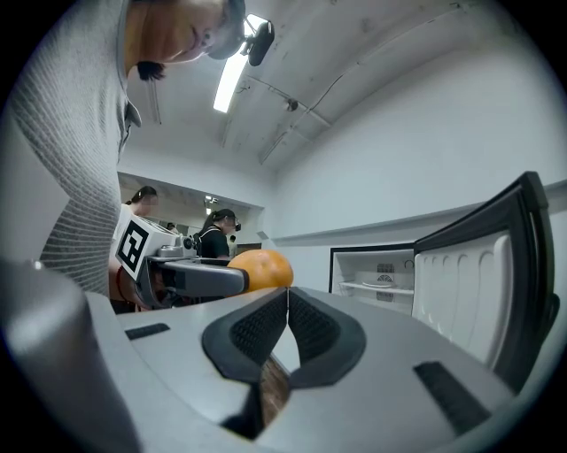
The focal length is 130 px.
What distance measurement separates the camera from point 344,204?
136.4 cm

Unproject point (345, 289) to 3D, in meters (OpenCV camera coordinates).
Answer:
(0.323, 0.358, 0.648)

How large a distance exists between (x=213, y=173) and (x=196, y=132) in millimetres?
1042

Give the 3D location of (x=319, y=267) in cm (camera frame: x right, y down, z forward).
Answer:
(44.0, 57.0, 165.9)

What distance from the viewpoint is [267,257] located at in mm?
143

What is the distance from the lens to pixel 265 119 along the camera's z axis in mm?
1984

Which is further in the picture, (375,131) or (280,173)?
(280,173)

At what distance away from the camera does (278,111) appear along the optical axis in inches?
70.86

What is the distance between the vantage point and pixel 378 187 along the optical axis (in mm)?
1041

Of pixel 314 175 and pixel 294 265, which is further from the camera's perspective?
pixel 294 265

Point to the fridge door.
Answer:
(469,291)

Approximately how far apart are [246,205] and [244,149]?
1296 mm

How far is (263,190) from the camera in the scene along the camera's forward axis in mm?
2883

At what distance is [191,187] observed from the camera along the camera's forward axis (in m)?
2.09

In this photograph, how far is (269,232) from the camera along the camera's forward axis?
2779 millimetres

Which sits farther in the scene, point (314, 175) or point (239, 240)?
point (239, 240)

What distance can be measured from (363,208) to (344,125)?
4.089 ft

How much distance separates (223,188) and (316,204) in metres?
1.81
